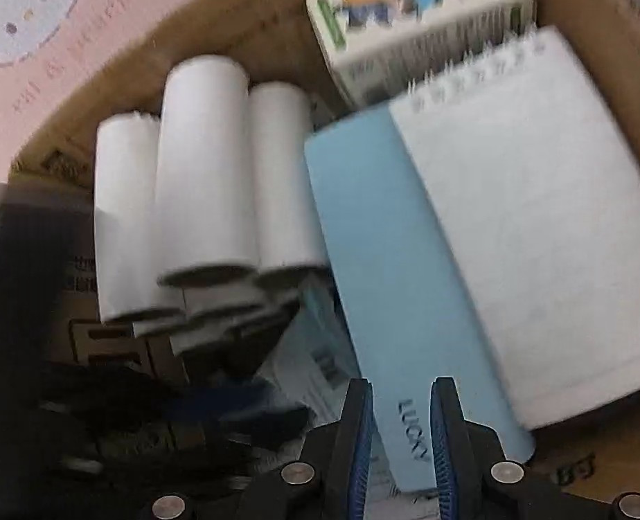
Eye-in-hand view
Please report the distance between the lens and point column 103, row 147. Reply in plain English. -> Roughly 7.8 in from the viewpoint.
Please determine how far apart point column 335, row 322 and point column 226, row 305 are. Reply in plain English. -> My estimate is 2.0 in.
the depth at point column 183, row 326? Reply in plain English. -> Somewhere near 7.5 in.
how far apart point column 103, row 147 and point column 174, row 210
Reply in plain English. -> Somewhere around 2.8 in.
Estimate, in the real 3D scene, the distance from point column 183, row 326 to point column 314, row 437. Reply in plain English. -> The distance is about 4.6 in.
